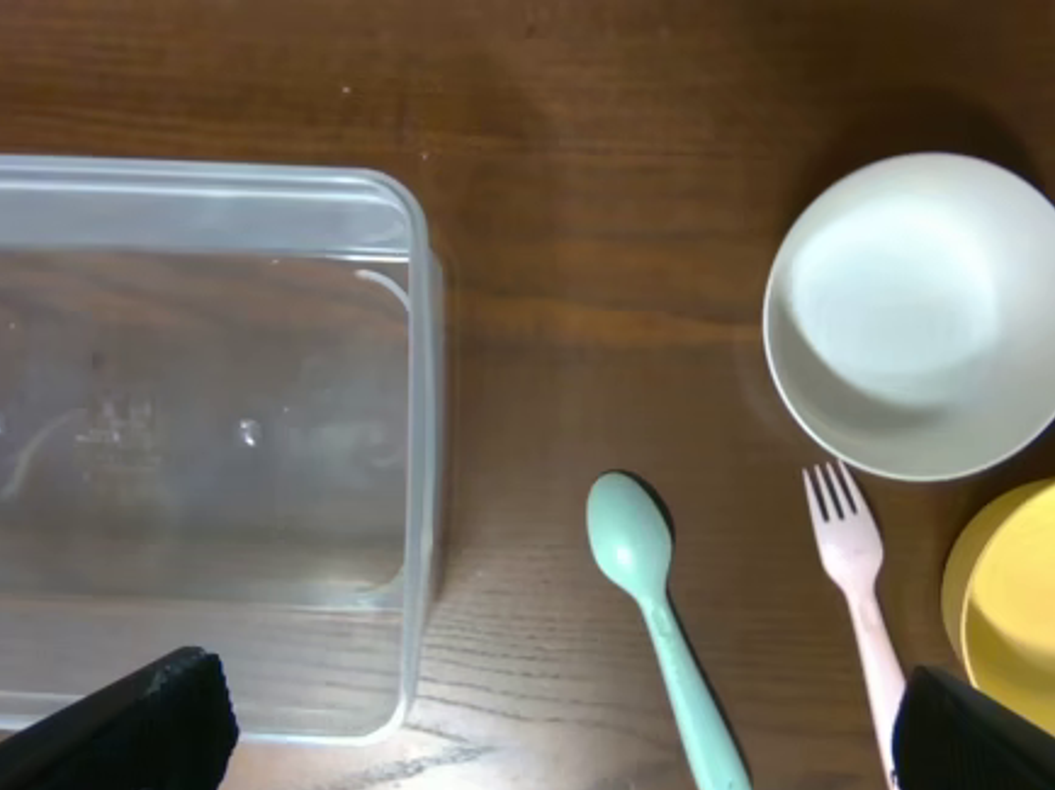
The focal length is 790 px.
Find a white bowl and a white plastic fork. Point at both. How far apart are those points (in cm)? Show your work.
White bowl: at (929, 292), depth: about 33.0 cm
White plastic fork: at (837, 506), depth: about 33.5 cm
Offset in the image plane: about 9.8 cm
Depth offset = 33.5 - 33.0 = 0.5 cm
Total distance = sqrt(offset in the image plane^2 + depth offset^2) = sqrt(9.8^2 + 0.5^2) = 9.8 cm
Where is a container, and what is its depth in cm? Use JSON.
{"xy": [113, 343], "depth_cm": 34.8}
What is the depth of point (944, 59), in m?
0.326
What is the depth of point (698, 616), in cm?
34.6
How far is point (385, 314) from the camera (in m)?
0.343
